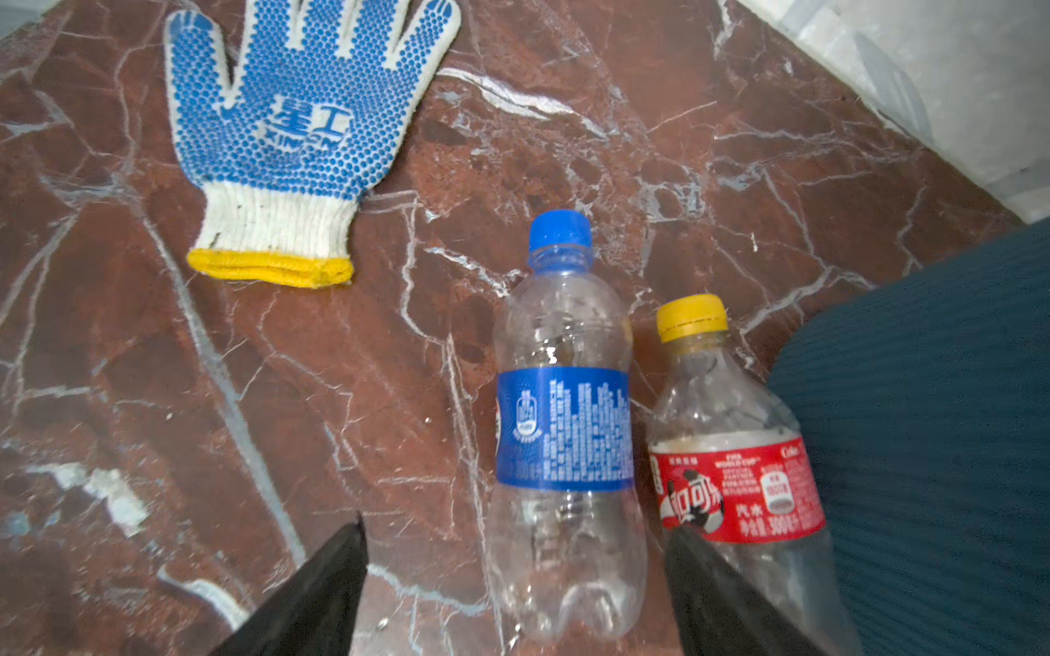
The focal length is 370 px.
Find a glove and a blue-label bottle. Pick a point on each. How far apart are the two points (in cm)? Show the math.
Glove: pixel (295, 126), depth ≈ 20.5 cm
Blue-label bottle: pixel (561, 425), depth ≈ 13.5 cm
Gap across the image ≈ 19.6 cm
Depth gap = 20.5 - 13.5 = 7.0 cm
Straight-line distance = √(gap across the image² + depth gap²) = √(19.6² + 7.0²) = 20.8 cm
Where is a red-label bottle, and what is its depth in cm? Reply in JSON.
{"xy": [732, 488], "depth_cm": 13.9}
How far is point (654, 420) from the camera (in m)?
0.17
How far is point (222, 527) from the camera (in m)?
0.17
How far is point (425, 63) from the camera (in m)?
0.23
